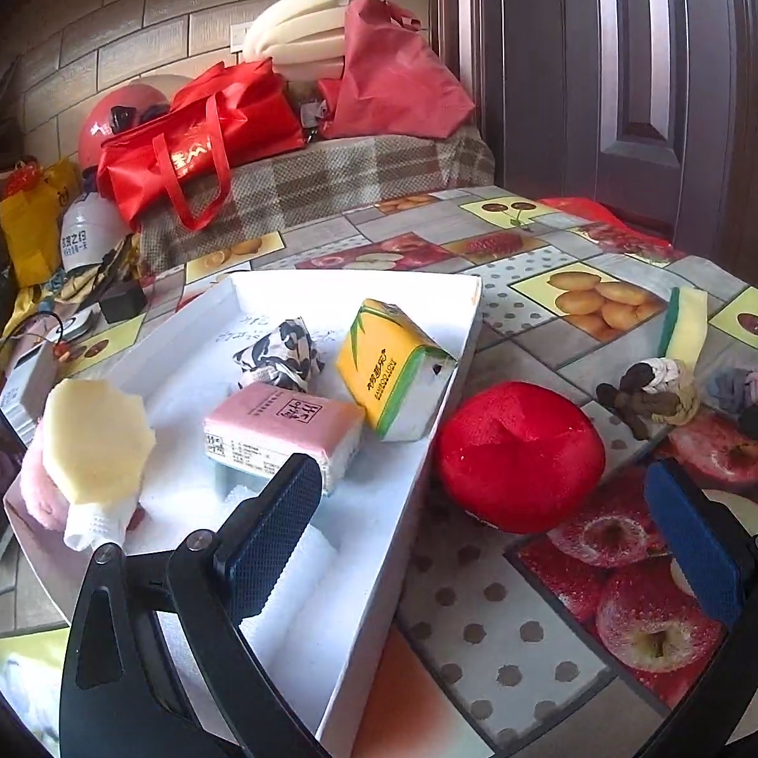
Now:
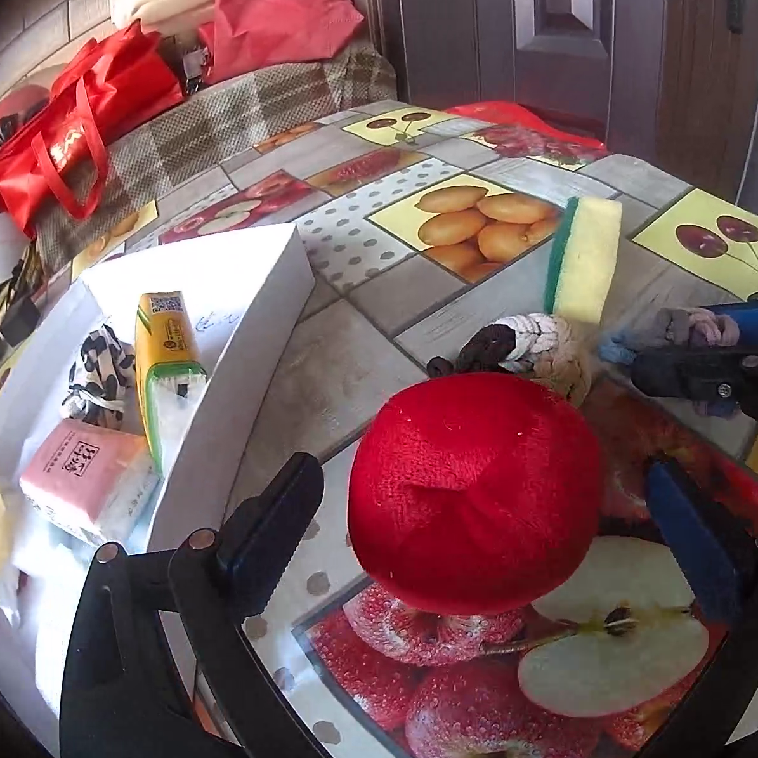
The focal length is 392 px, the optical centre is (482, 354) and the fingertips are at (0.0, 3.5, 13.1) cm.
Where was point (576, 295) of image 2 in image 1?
[681, 351]
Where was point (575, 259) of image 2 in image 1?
[682, 326]
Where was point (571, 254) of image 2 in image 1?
[679, 323]
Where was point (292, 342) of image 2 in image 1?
[475, 365]
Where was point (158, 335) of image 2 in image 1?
[409, 327]
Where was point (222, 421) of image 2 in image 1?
[454, 401]
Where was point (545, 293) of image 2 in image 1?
[658, 350]
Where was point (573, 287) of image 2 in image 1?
[679, 344]
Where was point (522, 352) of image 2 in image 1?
[658, 381]
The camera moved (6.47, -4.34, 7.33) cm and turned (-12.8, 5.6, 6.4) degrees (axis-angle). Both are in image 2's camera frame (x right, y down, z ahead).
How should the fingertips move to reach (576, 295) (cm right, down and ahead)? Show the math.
Match in image 1: (681, 351)
Lens distortion: too large to triangulate
Depth ≈ 17.2 cm
Right of the camera = (x − centre x) × depth / focal length = (576 − 482) × 17.2 / 392 = 4.1 cm
Down from the camera = (y − centre y) × depth / focal length = (295 − 354) × 17.2 / 392 = -2.6 cm
From the fingertips = (right, down, depth) − fingertips = (4.1, -2.6, 17.2) − (0.0, 3.5, 13.1) = (4.1, -6.1, 4.1) cm
Would the fingertips close on that exact spot? no
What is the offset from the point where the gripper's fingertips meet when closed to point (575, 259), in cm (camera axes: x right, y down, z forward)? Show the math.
Match in image 1: (682, 326)
Lens distortion: too large to triangulate
Depth ≈ 16.2 cm
Right of the camera ≈ 4.0 cm
Down from the camera ≈ -4.1 cm
From the fingertips = (right, down, depth) − fingertips = (4.0, -4.1, 16.2) − (0.0, 3.5, 13.1) = (4.0, -7.6, 3.1) cm
Would the fingertips close on that exact spot? no
